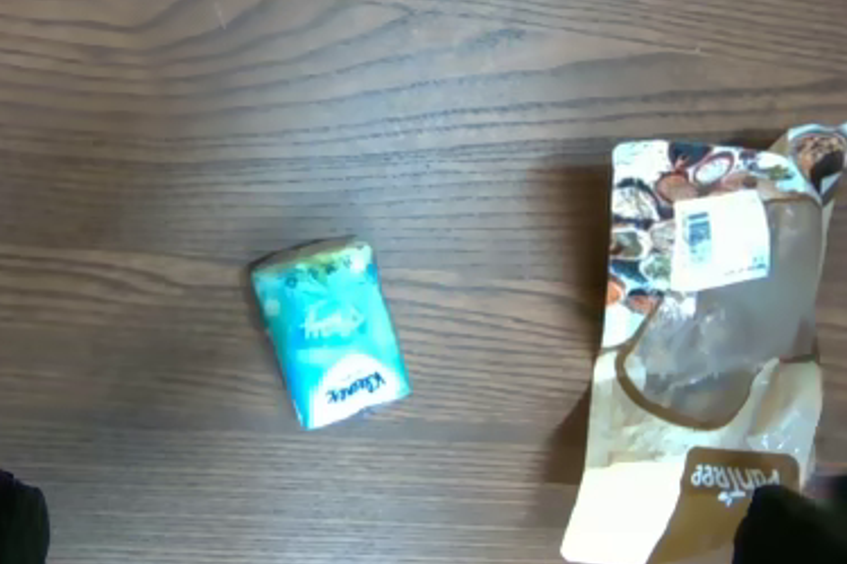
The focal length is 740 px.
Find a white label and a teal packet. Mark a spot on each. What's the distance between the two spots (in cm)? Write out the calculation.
White label: pixel (721, 235), depth ≈ 32.6 cm
Teal packet: pixel (319, 289), depth ≈ 31.0 cm
Offset across the image ≈ 17.9 cm
Depth offset = 32.6 - 31.0 = 1.6 cm
Distance = sqrt(offset across the image^2 + depth offset^2) = sqrt(17.9^2 + 1.6^2) = 18.0 cm
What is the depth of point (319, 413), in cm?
32.0
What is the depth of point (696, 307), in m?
0.328
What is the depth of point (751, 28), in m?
0.366
